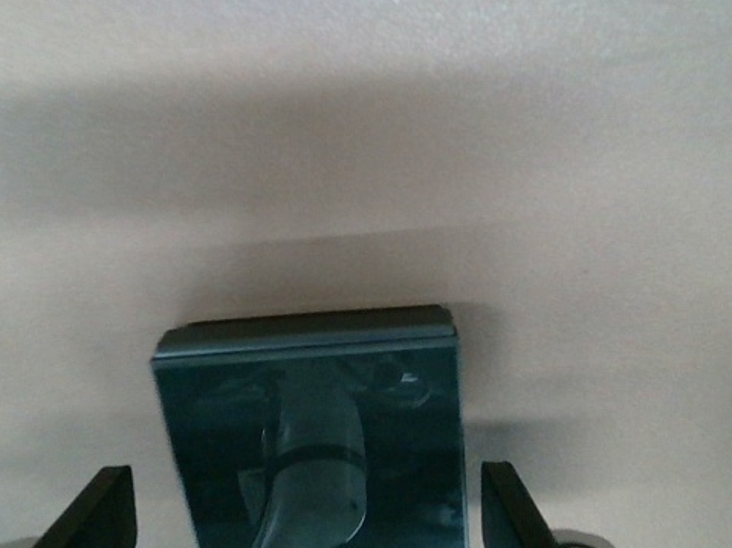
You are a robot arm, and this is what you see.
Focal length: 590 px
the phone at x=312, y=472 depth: 5.6 inches.
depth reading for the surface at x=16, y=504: 6.7 inches.
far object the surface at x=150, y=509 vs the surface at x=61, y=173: The surface at x=150, y=509.
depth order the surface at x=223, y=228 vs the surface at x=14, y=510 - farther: The surface at x=14, y=510.
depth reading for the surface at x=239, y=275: 5.7 inches.
